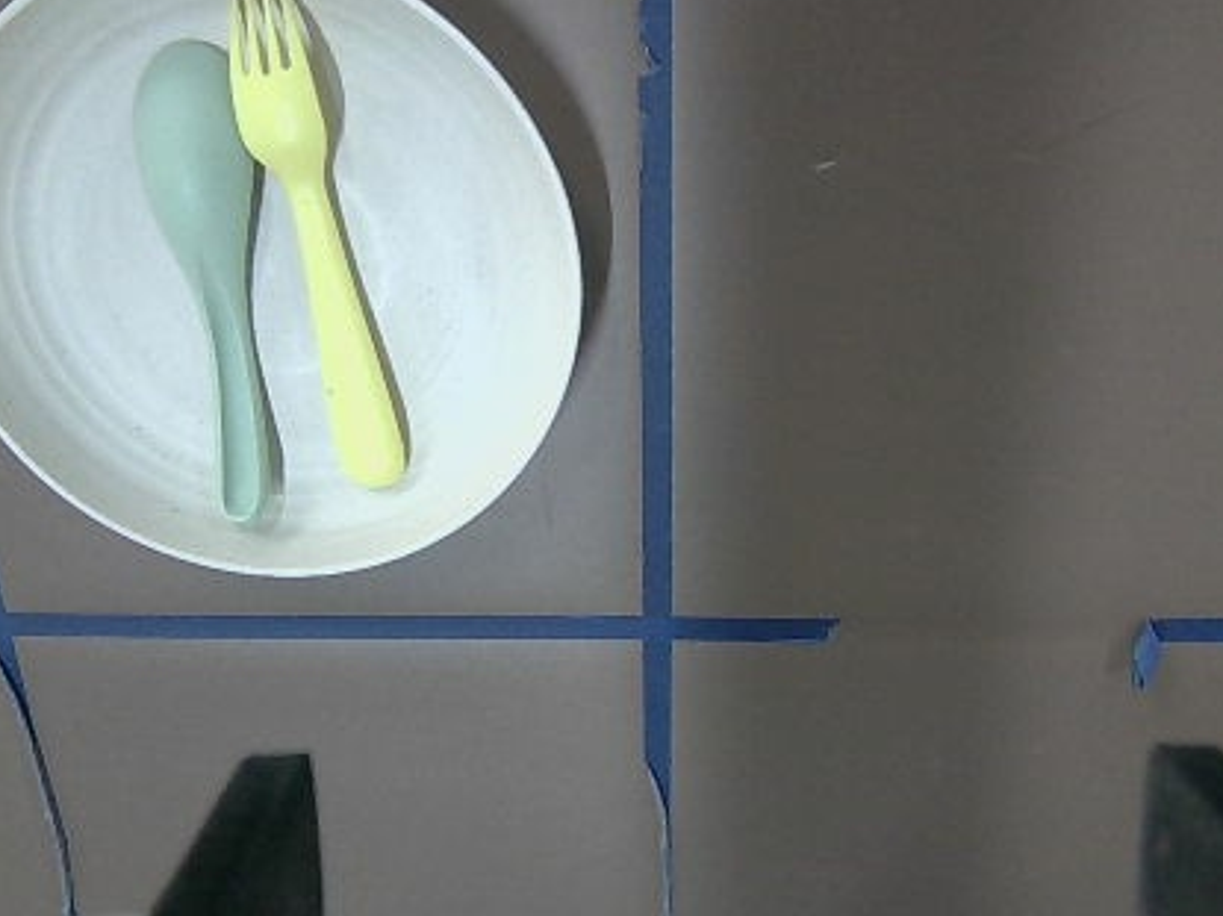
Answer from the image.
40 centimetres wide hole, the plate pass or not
Yes.

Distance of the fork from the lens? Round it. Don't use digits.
Thirty-nine centimetres.

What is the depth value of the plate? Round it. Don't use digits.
Forty-four centimetres.

